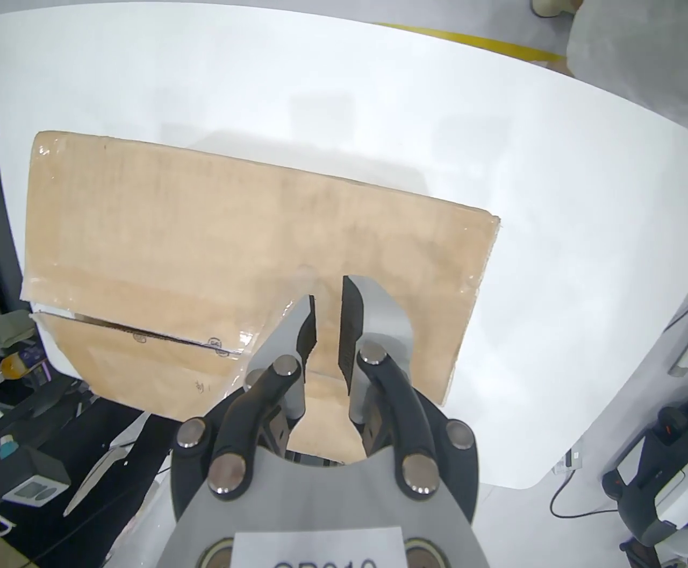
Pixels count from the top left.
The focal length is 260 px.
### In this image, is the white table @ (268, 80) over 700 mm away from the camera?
Nope.

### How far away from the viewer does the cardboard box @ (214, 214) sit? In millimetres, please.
Its depth is about 159 mm.

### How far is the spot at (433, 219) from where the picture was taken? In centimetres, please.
The depth is 15.3 cm.

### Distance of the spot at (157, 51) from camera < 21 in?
Yep.

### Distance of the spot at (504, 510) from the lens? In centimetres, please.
Estimated at 140.5 cm.

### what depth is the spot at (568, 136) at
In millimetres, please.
It's 263 mm away.

